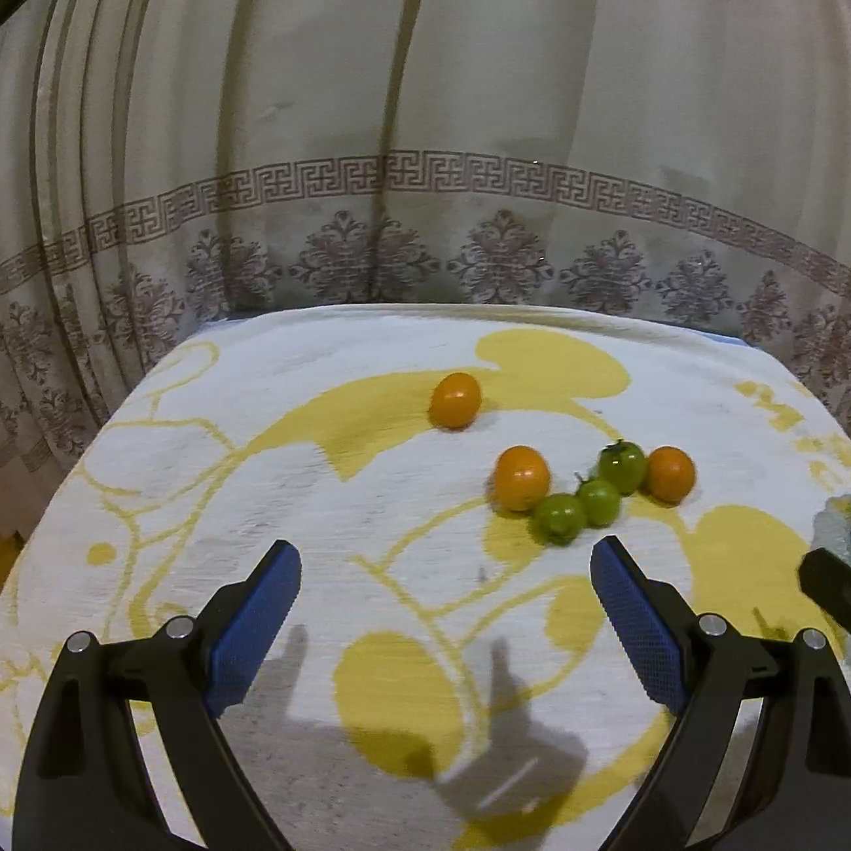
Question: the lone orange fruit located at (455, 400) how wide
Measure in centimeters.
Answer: 3.6 centimeters, roughly.

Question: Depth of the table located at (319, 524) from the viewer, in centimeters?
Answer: Approximately 21.8 centimeters.

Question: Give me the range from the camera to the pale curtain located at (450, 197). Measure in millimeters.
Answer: Roughly 409 millimeters.

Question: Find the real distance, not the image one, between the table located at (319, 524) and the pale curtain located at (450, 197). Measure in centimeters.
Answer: Somewhere around 38.3 centimeters.

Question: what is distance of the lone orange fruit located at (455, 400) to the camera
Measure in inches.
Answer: The depth is 11.1 inches.

